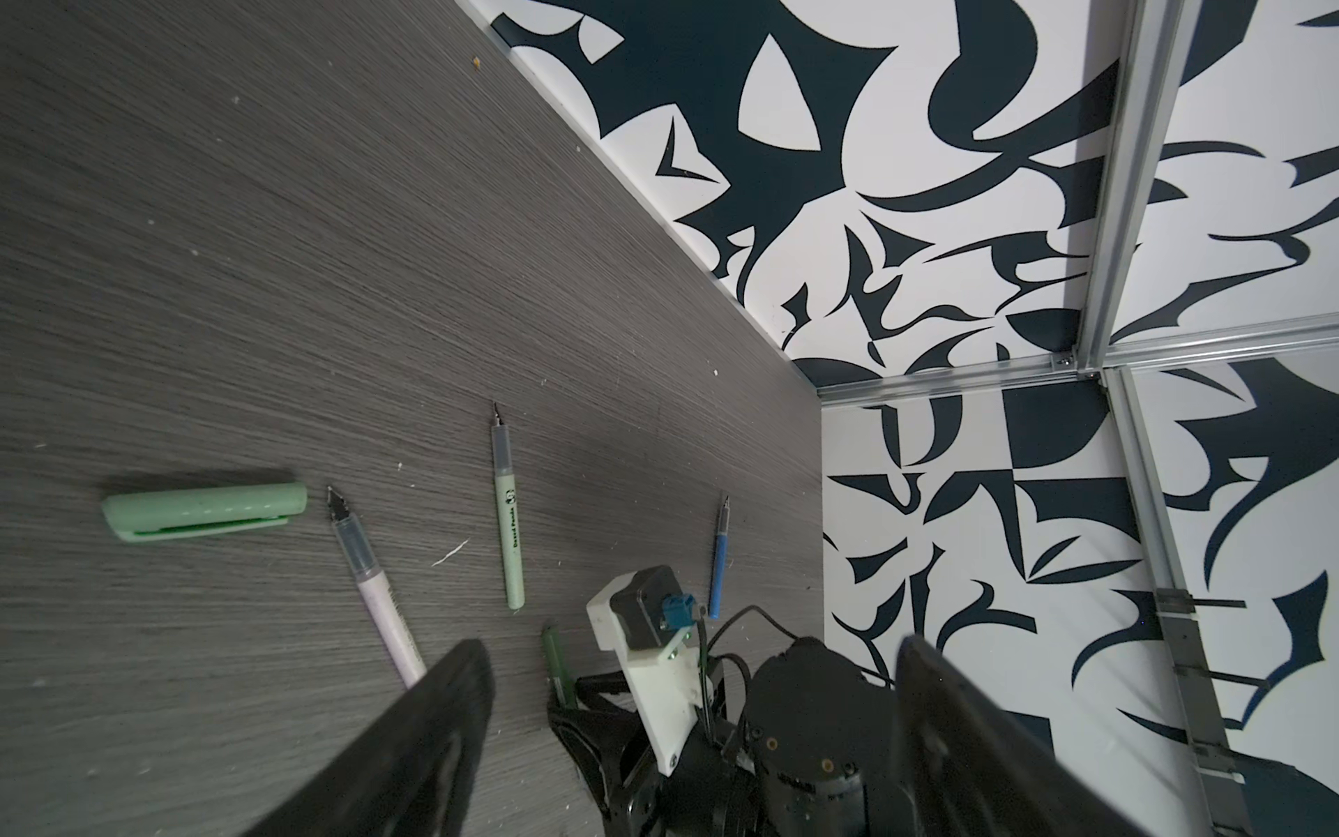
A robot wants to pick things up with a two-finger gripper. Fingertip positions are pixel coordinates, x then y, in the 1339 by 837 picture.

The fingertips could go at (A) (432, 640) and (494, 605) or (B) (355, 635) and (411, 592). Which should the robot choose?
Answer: B

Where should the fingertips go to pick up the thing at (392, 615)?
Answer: [[331, 604], [399, 559]]

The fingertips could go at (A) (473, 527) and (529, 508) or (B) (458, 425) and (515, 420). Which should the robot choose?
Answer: A

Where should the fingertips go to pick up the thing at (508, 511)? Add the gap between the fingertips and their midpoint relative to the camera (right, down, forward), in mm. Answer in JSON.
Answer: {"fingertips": [[479, 517], [522, 506]], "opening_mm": 32, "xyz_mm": [-120, 68, 304]}

